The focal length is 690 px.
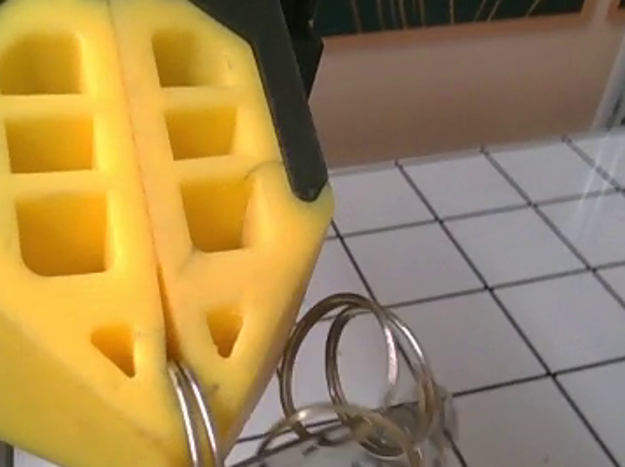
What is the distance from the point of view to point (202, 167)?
86 mm

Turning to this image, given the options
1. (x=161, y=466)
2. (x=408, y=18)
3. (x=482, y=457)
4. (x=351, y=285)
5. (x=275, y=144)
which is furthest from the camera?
(x=408, y=18)

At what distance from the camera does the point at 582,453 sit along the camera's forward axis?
481 millimetres

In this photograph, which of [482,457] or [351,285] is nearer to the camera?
[482,457]

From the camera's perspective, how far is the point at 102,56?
0.290 feet

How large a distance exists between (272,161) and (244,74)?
0.014 metres

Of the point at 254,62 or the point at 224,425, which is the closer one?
the point at 224,425

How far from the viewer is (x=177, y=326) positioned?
0.076 m

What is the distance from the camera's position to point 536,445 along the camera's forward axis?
0.484 m

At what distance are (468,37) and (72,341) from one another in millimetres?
777

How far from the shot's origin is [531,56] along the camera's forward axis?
32.70 inches

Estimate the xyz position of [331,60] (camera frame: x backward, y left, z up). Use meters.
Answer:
(-0.753, -0.018, 0.180)

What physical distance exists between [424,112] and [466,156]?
0.262 ft

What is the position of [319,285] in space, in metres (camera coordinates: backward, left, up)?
(-0.602, -0.005, -0.046)

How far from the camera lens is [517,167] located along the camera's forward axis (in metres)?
0.768

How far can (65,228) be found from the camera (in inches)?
3.14

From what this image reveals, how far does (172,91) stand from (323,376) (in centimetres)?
44.9

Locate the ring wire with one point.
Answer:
(196, 424)
